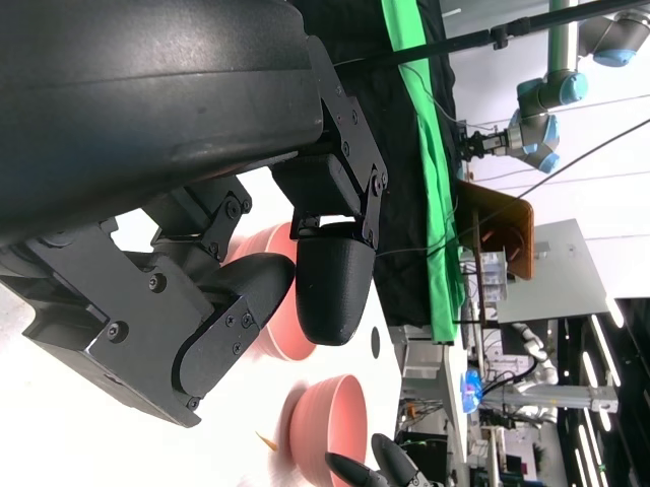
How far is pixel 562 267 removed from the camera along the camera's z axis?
4.987 ft

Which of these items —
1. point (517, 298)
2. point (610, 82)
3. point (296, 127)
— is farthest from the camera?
point (610, 82)

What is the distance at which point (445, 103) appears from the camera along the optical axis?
4.251 ft

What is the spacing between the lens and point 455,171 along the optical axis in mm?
1306

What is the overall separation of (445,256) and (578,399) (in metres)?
1.989

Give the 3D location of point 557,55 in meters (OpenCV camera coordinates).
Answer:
(0.696, -0.580, 1.225)

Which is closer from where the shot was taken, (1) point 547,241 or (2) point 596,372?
(1) point 547,241

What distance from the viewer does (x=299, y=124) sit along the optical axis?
0.090 metres

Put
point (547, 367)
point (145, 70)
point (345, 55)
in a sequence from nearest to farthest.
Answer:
point (145, 70)
point (345, 55)
point (547, 367)

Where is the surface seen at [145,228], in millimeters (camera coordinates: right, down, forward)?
(-123, -10, 266)

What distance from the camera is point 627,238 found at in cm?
211.3

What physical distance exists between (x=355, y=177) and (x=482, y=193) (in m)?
1.174

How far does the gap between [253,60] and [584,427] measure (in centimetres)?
498.9

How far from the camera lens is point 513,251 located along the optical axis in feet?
3.792

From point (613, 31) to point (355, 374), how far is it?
152.1cm

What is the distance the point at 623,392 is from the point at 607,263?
2.519 metres

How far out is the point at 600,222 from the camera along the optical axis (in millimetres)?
2115

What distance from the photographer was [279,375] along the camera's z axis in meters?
0.408

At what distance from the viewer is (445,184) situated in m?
1.104

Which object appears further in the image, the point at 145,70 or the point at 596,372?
the point at 596,372

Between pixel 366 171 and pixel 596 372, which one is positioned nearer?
pixel 366 171

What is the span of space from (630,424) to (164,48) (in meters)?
5.022

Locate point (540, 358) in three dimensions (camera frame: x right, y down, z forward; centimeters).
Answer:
(136.0, 74.7, 258.6)
